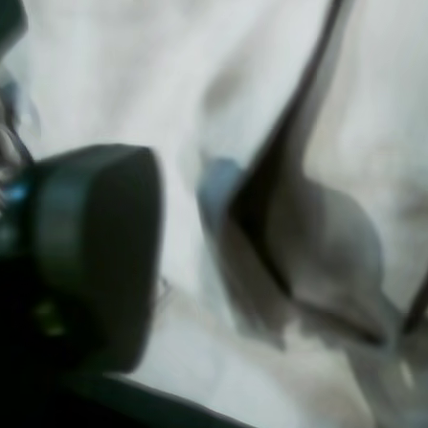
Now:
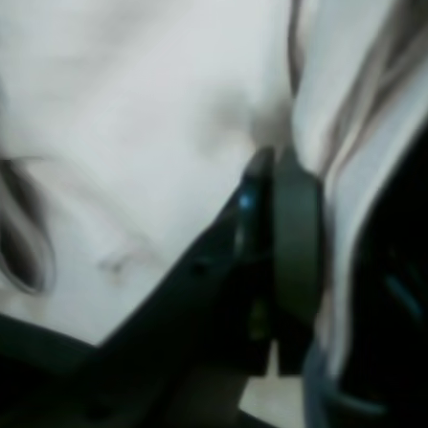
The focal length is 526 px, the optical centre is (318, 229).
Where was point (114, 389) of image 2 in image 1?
on the gripper
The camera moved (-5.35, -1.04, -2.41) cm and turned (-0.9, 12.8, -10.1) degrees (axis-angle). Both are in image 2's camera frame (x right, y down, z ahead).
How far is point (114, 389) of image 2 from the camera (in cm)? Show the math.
Same point in image 1: it moves with the camera, so can't triangulate
Depth ≈ 6.0 cm
